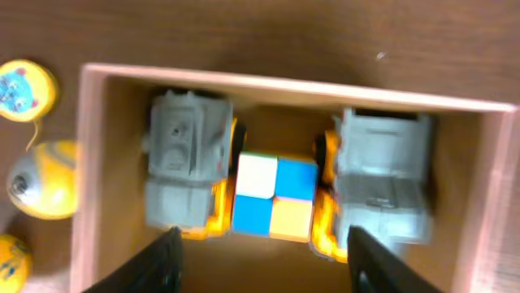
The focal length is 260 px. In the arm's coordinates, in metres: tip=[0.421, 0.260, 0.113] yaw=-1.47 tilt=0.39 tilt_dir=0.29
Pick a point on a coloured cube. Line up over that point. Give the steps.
Coloured cube: pixel (275, 195)
Where the gripper would land: (267, 195)
Gap right in the image ≈ 0.005 m
Gap up in the image ≈ 0.000 m
Image right, in the arm's axes = (cos(yaw), sin(yaw)) = (cos(-1.47), sin(-1.47)) = (0.101, -0.995)
Image up, in the arm's axes = (-sin(yaw), cos(yaw)) = (0.995, 0.101)
Move = gap right * image right + gap up * image up = 0.005 * (0.101, -0.995) + 0.000 * (0.995, 0.101) = (0.001, -0.005) m
Target = tip + move = (0.421, 0.260) + (0.001, -0.005) = (0.422, 0.255) m
Distance to move = sqrt(0.001^2 + (-0.005)^2) = 0.005 m
Lined up before moving (within 0.02 m)? 0.005 < 0.02, so yes
